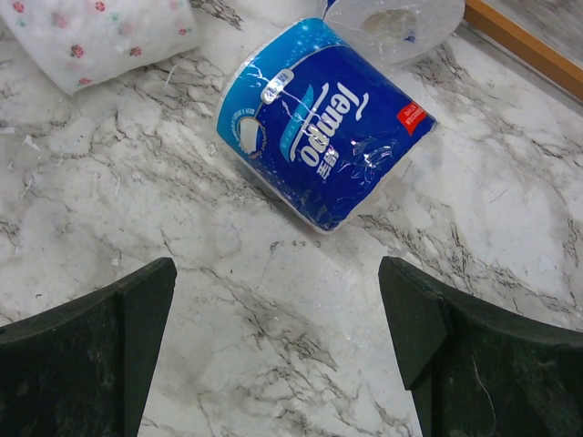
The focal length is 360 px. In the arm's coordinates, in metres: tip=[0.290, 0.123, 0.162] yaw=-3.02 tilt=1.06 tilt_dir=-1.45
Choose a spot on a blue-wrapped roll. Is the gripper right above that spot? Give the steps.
Blue-wrapped roll: pixel (323, 137)
Going straight down, the gripper lands at: (280, 274)
Error right in the image: about 0.026 m
Error up in the image: about 0.075 m
Image right, in the arm's axes = (cos(yaw), sin(yaw)) = (cos(-3.02), sin(-3.02)) = (-0.993, -0.121)
Image up, in the arm's axes = (-sin(yaw), cos(yaw)) = (0.121, -0.993)
Move = error right * image right + error up * image up = 0.026 * (-0.993, -0.121) + 0.075 * (0.121, -0.993) = (-0.017, -0.078) m
New position = tip + move = (0.290, 0.123) + (-0.017, -0.078) = (0.273, 0.045) m
Distance to move = sqrt((-0.017)^2 + (-0.078)^2) = 0.080 m
Lined up (within 0.02 m)? 0.080 >= 0.02, so no
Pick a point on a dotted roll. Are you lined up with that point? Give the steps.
Dotted roll: pixel (100, 33)
Going straight down, the gripper lands at: (280, 274)
Error right in the image: about -0.124 m
Error up in the image: about 0.163 m
Image right, in the arm's axes = (cos(yaw), sin(yaw)) = (cos(-3.02), sin(-3.02)) = (-0.993, -0.121)
Image up, in the arm's axes = (-sin(yaw), cos(yaw)) = (0.121, -0.993)
Move = error right * image right + error up * image up = -0.124 * (-0.993, -0.121) + 0.163 * (0.121, -0.993) = (0.143, -0.147) m
New position = tip + move = (0.290, 0.123) + (0.143, -0.147) = (0.433, -0.024) m
Distance to move = sqrt(0.143^2 + (-0.147)^2) = 0.205 m
Lined up (within 0.02 m)? 0.205 >= 0.02, so no
